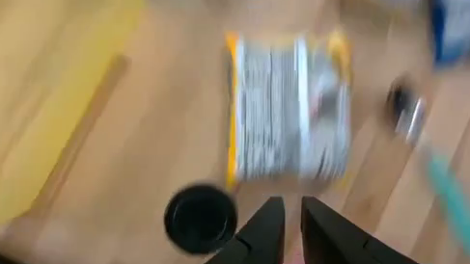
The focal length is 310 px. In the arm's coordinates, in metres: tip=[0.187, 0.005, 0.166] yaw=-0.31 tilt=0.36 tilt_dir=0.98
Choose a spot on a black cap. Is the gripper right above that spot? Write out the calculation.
Black cap: pixel (203, 229)
Where the gripper would land: (259, 176)
Offset right in the picture: about -0.039 m
Offset up in the picture: about -0.027 m
Picture right, in the arm's axes = (cos(yaw), sin(yaw)) = (cos(-0.31), sin(-0.31)) = (0.952, -0.305)
Picture up, in the arm's axes = (-sin(yaw), cos(yaw)) = (0.305, 0.952)
Move = offset right * picture right + offset up * picture up = -0.039 * (0.952, -0.305) + (-0.027) * (0.305, 0.952) = (-0.045, -0.014) m
Target = tip + move = (0.187, 0.005) + (-0.045, -0.014) = (0.142, -0.009) m
Length of the move = sqrt((-0.045)^2 + (-0.014)^2) = 0.047 m
Lined up (within 0.02 m)? 0.047 >= 0.02, so no
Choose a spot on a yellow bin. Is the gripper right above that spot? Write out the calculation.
Yellow bin: pixel (42, 27)
Where the gripper would land: (259, 176)
Offset right in the picture: about -0.190 m
Offset up in the picture: about 0.131 m
Picture right, in the arm's axes = (cos(yaw), sin(yaw)) = (cos(-0.31), sin(-0.31)) = (0.952, -0.305)
Picture up, in the arm's axes = (-sin(yaw), cos(yaw)) = (0.305, 0.952)
Move = offset right * picture right + offset up * picture up = -0.190 * (0.952, -0.305) + 0.131 * (0.305, 0.952) = (-0.141, 0.183) m
Target = tip + move = (0.187, 0.005) + (-0.141, 0.183) = (0.046, 0.188) m
Length of the move = sqrt((-0.141)^2 + 0.183^2) = 0.231 m
Lined up (within 0.02 m)? 0.231 >= 0.02, so no
